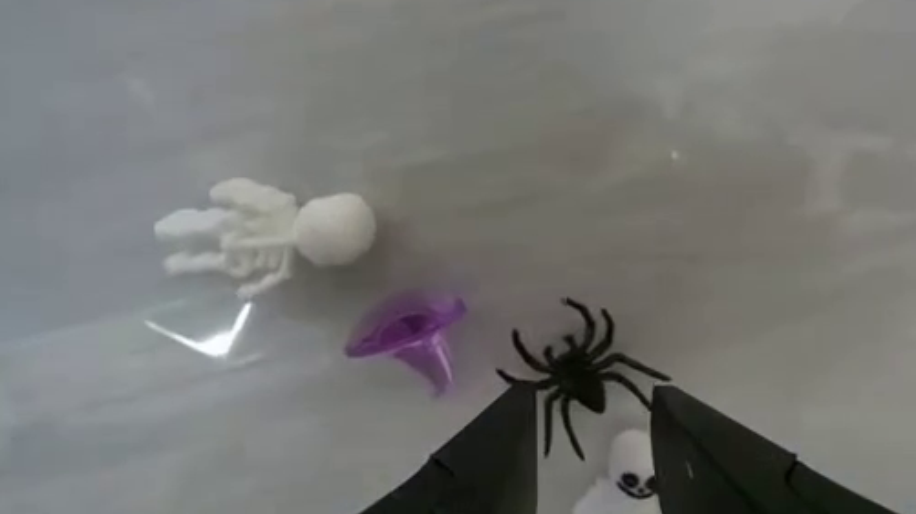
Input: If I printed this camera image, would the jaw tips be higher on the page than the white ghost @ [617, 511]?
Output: Yep.
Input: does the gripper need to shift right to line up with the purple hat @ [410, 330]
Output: nope
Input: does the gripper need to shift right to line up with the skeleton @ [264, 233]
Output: nope
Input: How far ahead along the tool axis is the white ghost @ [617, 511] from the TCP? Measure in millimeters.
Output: The forward offset of the white ghost @ [617, 511] from the gripper's fingertips along the gripper's axis is 7 mm.
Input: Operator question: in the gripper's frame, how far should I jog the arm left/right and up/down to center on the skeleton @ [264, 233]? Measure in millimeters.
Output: The in-plane displacement from the gripper axis to the skeleton @ [264, 233] amounts to 60 mm to the left and 32 mm up.
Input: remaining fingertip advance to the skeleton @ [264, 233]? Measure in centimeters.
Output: The axial distance from the jaws to the skeleton @ [264, 233] is 0.7 cm.
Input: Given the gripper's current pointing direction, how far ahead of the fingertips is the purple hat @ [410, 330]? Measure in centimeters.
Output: Moving straight along its axis, the tool tip reaches the level of the purple hat @ [410, 330] after 1.2 cm.
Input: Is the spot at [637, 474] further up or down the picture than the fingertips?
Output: The spot at [637, 474] is further down in the picture.
